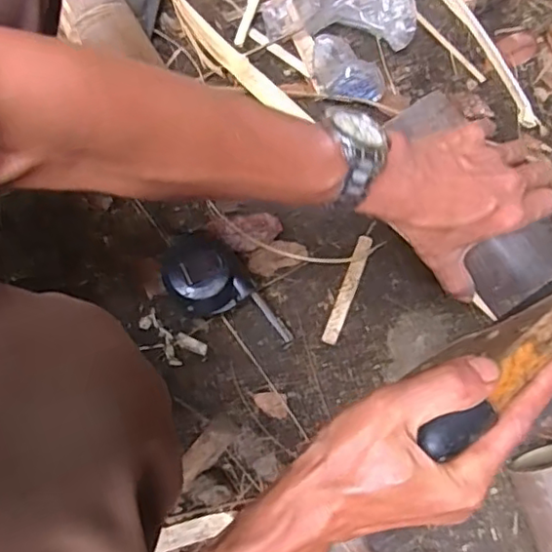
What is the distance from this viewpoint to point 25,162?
266 mm

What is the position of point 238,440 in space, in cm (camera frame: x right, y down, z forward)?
(-3.5, 15.0, 57.3)

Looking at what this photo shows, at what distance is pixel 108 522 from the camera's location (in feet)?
0.64

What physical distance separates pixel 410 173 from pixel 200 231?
262mm

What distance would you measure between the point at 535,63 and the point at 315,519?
0.60 m

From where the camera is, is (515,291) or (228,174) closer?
(228,174)

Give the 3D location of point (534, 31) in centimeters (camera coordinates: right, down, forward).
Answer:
(30.1, -28.5, 70.6)

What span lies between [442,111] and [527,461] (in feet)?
1.08

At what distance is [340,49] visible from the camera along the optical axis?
0.68m

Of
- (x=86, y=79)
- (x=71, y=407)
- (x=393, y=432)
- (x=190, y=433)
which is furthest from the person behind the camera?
(x=190, y=433)

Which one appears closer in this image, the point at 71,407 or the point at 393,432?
the point at 71,407

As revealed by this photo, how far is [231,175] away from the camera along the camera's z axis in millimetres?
319

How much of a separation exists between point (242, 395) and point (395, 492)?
29.6 cm

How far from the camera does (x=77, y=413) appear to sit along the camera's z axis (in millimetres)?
190

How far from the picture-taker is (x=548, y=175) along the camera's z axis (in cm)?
42.5

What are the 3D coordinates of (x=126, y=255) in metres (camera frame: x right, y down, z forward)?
(-0.146, -0.021, 0.597)

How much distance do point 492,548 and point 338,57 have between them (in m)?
0.51

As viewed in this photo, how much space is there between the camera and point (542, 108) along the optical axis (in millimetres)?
697

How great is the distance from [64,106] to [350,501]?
0.738ft

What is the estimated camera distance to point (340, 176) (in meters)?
0.35

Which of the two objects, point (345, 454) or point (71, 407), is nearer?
point (71, 407)

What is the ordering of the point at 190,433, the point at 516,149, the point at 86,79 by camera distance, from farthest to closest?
the point at 190,433
the point at 516,149
the point at 86,79

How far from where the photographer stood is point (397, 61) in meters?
0.70
